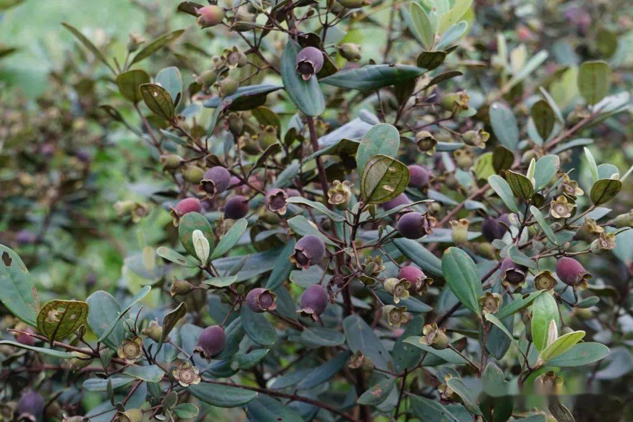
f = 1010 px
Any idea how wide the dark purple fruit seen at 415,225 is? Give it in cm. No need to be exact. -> Measured across, the dark purple fruit seen at 415,225 comes to 1 cm.
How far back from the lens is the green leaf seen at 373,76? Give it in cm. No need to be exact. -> The depth of the green leaf seen at 373,76 is 49 cm.
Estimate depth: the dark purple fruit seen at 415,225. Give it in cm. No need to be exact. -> Measured from the camera, the dark purple fruit seen at 415,225 is 44 cm away.
